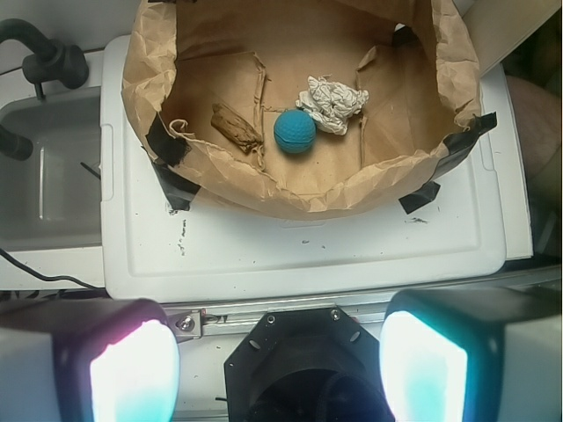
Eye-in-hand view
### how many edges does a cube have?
twelve edges

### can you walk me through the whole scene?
a brown paper-lined area sits on a white plastic surface, held at the edges with black tape, and a few small things lie inside it. there's a grey basin with a dark faucet on the left. the gripper's two glowing fingertips show at the bottom.

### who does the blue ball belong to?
i can't tell who owns it from a photo.

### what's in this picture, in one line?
a gripper's view of a blue ball and some crumpled bits lying on brown paper, next to a grey sink.

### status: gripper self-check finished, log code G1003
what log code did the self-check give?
G1003

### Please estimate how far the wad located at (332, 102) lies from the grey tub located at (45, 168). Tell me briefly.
Straight-line distance, the wad located at (332, 102) to the grey tub located at (45, 168): 0.355 m.

